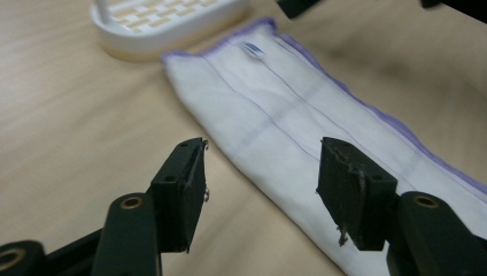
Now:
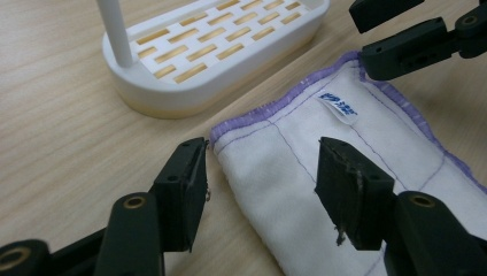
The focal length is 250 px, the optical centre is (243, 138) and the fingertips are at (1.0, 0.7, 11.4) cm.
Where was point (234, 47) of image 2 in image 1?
[189, 10]
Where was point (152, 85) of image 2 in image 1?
[125, 32]
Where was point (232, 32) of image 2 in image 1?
[188, 2]
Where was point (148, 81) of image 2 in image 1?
[122, 30]
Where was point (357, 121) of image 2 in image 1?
[265, 57]
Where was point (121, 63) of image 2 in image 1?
[104, 22]
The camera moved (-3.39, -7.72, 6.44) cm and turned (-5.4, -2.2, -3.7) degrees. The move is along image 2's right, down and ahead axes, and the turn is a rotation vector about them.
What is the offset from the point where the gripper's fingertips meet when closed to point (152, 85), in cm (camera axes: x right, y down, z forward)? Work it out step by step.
In image 1: (125, 32)
Lens distortion: small
Corrected for the turn = (125, 32) rotated by (5.4, 2.2, 3.7) degrees = (139, -2)
Shift in y = -2 - 85 = -87 px
Pixels from centre = -2 - 138 = -140 px
Depth = (focal length × move down - pixels from centre × move ahead) / shift = (250 × (-7.72) - (-140) × 6.44) / (-87) = (-1930 - (-901.6)) / (-87) = -1028.4 / (-87) = 11.8 cm
Right of the camera = (x - centre x) × depth / focal length = (152 - 243) × 11.8 / 250 = -4.3 cm
Down from the camera = (y - centre y) × depth / focal length = (85 - 138) × 11.8 / 250 = -2.5 cm
From the fingertips = (right, down, depth) - fingertips = (-4.3, -2.5, 11.8) - (1.0, 0.7, 11.4) = (-5.3, -3.2, 0.4) cm
Between the fingers? no
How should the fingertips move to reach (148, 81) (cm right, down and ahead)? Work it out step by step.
In image 1: (122, 30)
Lens distortion: small
Corrected for the turn = (122, 30) rotated by (5.4, 2.2, 3.7) degrees = (136, -5)
Shift in y = -5 - 81 = -86 px
Pixels from centre = -5 - 138 = -143 px
Depth = (focal length × move down - pixels from centre × move ahead) / shift = (250 × (-7.72) - (-143) × 6.44) / (-86) = (-1930 - (-920.92)) / (-86) = -1009.08 / (-86) = 11.7 cm
Right of the camera = (x - centre x) × depth / focal length = (148 - 243) × 11.7 / 250 = -4.4 cm
Down from the camera = (y - centre y) × depth / focal length = (81 - 138) × 11.7 / 250 = -2.7 cm
From the fingertips = (right, down, depth) - fingertips = (-4.4, -2.7, 11.7) - (1.0, 0.7, 11.4) = (-5.4, -3.4, 0.3) cm
Between the fingers? no
